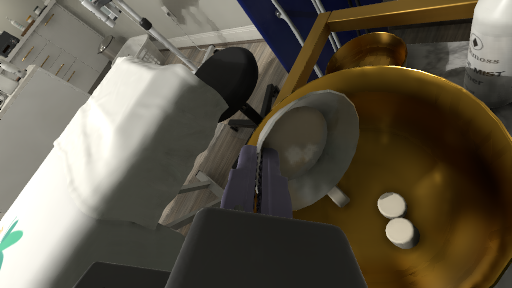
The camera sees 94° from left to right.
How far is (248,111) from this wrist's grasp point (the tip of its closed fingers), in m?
0.878

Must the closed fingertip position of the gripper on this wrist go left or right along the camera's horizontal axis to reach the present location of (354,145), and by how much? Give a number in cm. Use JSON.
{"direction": "right", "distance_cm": 8.1}

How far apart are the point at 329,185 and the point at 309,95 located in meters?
0.092

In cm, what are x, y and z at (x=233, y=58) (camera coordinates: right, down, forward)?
(-8.2, -31.3, 87.4)

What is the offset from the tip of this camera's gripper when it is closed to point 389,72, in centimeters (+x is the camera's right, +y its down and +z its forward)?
(10.3, -6.5, 1.9)

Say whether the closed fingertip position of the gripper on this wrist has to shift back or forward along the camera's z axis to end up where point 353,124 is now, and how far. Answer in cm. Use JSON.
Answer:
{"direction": "forward", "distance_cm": 2.3}

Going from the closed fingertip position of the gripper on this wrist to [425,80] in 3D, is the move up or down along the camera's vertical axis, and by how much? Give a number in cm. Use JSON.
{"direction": "up", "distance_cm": 5.4}

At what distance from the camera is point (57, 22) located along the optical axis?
2.741m

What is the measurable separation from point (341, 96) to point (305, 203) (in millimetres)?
92

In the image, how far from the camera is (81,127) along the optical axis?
2.684ft

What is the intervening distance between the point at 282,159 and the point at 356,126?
6.5cm

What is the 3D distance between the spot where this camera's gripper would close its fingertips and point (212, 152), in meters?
1.291

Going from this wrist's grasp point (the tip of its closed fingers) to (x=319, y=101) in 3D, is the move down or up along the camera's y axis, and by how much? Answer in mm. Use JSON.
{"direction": "up", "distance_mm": 40}

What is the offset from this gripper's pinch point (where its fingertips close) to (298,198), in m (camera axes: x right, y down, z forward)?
(0.034, 0.037, 0.033)

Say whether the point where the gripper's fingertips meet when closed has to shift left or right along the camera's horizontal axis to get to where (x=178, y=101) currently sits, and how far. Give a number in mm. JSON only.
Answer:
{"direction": "left", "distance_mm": 197}

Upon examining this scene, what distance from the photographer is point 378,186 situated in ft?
0.743

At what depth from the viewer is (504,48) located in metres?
0.153

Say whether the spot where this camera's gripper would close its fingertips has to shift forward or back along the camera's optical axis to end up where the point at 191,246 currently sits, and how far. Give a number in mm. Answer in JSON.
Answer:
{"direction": "back", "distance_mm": 129}

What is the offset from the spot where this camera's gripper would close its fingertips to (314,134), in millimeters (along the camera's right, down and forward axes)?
(47, -17, 31)

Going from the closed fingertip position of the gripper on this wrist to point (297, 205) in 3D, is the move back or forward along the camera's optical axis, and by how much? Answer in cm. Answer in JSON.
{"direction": "forward", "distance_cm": 2.9}
